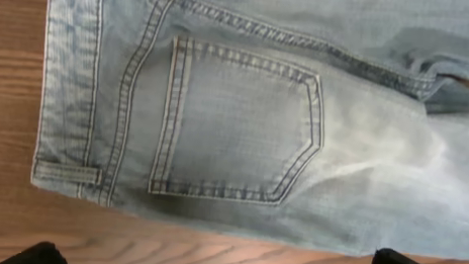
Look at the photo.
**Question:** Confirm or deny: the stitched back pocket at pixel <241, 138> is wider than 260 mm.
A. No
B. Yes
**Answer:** A

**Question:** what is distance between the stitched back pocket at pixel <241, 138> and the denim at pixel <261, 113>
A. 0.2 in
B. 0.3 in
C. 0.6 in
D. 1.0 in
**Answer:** D

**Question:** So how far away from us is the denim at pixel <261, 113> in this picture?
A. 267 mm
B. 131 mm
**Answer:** A

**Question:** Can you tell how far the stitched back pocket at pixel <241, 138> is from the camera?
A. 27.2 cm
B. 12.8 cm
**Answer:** A

